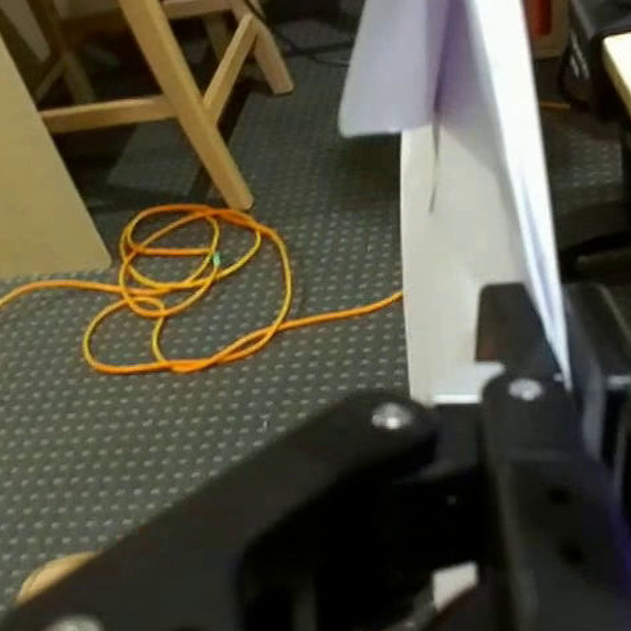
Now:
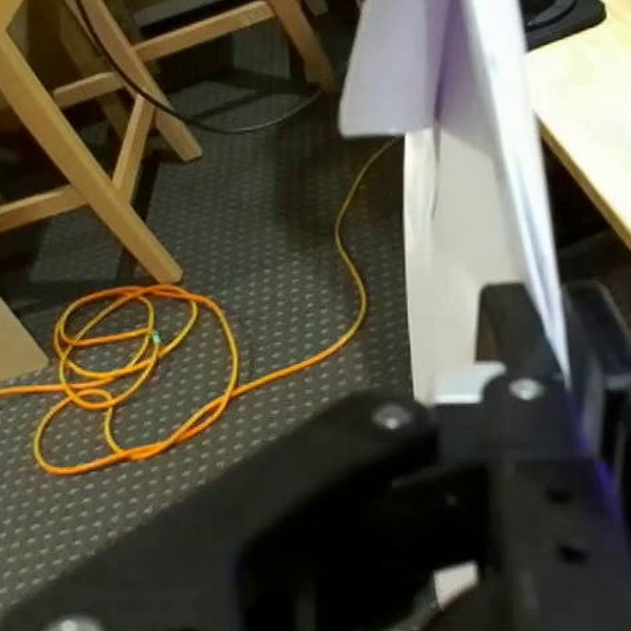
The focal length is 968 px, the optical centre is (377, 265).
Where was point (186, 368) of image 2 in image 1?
[240, 294]
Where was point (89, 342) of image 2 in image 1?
[152, 251]
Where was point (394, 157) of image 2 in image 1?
hidden
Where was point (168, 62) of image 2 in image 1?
out of view
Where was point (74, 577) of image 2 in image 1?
on the gripper
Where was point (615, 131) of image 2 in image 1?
out of view
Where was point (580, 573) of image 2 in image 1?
on the gripper
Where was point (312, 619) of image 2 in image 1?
on the gripper
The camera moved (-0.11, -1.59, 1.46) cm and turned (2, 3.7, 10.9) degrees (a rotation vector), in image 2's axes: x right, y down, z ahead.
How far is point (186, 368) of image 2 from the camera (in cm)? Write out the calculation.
Same point in image 1: (240, 294)
Lens distortion: small
Corrected for the turn = (240, 294) rotated by (-2, -3.7, -10.9) degrees = (187, 360)
Disparity in y = 360 - 368 = -8 px, too small to triangulate
Depth ≈ 157.5 cm
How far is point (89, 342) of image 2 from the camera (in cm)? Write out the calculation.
Same point in image 1: (152, 251)
Lens distortion: small
Corrected for the turn = (152, 251) rotated by (-2, -3.7, -10.9) degrees = (90, 334)
Disparity in y = 334 - 342 = -8 px, too small to triangulate
Depth ≈ 170.8 cm
